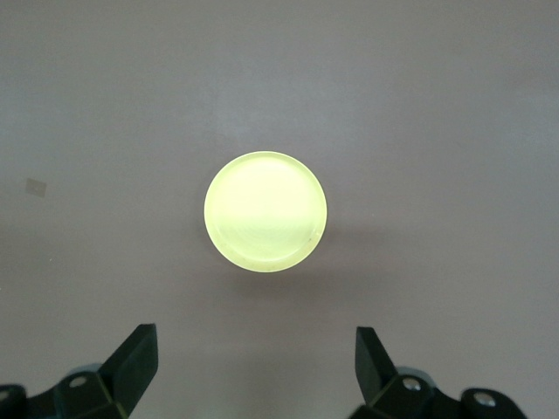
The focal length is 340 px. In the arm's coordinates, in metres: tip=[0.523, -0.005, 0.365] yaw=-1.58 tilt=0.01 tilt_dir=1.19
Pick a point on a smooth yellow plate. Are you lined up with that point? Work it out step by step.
Smooth yellow plate: pixel (265, 207)
Where the gripper would land: (273, 222)
Error right in the image ≈ -0.013 m
Error up in the image ≈ 0.024 m
Image right, in the arm's axes = (cos(yaw), sin(yaw)) = (cos(-1.58), sin(-1.58)) = (-0.009, -1.000)
Image up, in the arm's axes = (-sin(yaw), cos(yaw)) = (1.000, -0.009)
Move = error right · image right + error up · image up = -0.013 · (-0.009, -1.000) + 0.024 · (1.000, -0.009) = (0.024, 0.013) m
Goal = tip + move = (0.523, -0.005) + (0.024, 0.013) = (0.547, 0.008) m
Length of the move = √(0.024² + 0.013²) = 0.027 m
Lined up (within 0.02 m)? 0.027 ≥ 0.02, so no
